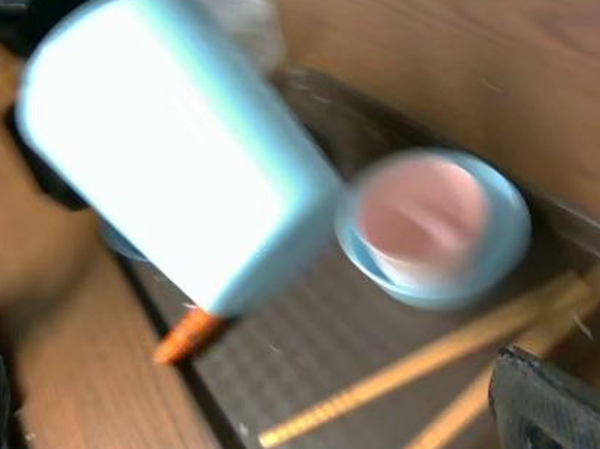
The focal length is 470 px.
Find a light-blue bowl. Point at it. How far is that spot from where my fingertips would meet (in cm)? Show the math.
Where the fingertips would meet: at (251, 390), depth ≈ 9.5 cm
Light-blue bowl: at (506, 236), depth ≈ 30.5 cm
Forward = object depth − fingertip depth = 30.5 − 9.5 = 21.0 cm
Right of the fingertips ≈ 16.6 cm
Down from the fingertips ≈ -2.3 cm
Straight-line distance = √(forward² + right² + down²) = √(21.0² + 16.6² + (-2.3)²) = 26.9 cm
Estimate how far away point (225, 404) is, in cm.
34.8
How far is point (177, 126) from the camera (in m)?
0.13
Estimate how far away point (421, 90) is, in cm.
47.1
